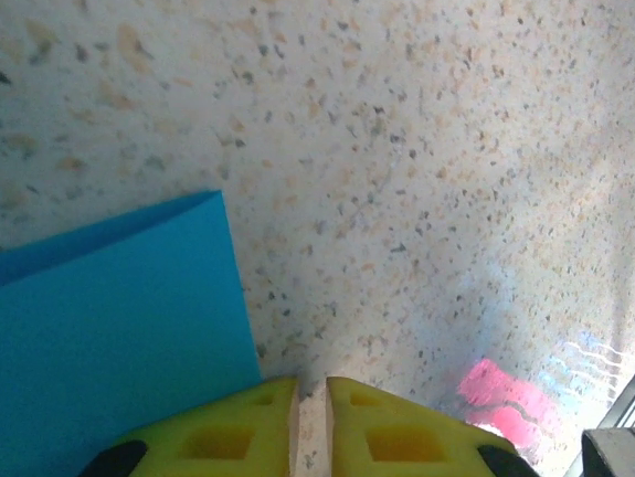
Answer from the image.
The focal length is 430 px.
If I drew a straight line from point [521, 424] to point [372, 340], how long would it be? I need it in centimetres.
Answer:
13.8 centimeters.
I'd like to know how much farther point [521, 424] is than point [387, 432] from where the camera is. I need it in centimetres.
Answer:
13.0 centimeters.
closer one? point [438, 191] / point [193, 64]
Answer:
Point [193, 64].
